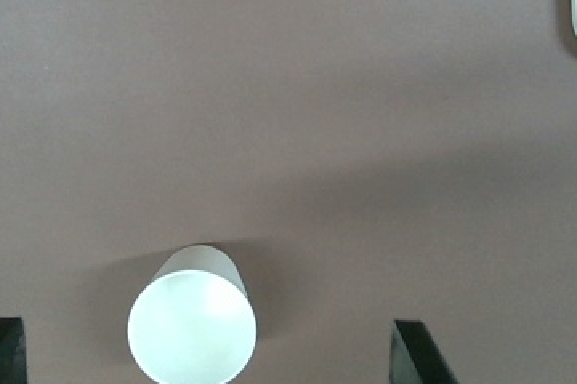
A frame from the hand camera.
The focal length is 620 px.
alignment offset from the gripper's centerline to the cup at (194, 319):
Left 2.2 centimetres / down 7.8 centimetres
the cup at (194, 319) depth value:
37.6 centimetres
